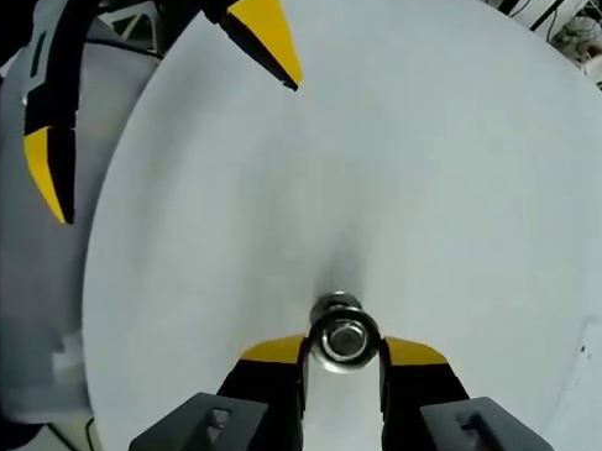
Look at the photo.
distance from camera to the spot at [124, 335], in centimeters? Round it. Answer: 19
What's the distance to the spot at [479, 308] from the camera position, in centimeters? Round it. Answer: 17
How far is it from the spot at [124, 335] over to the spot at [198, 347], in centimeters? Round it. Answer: 8
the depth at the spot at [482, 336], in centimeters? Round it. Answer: 17
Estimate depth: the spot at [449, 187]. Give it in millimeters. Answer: 186
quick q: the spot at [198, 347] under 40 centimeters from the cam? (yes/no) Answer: yes
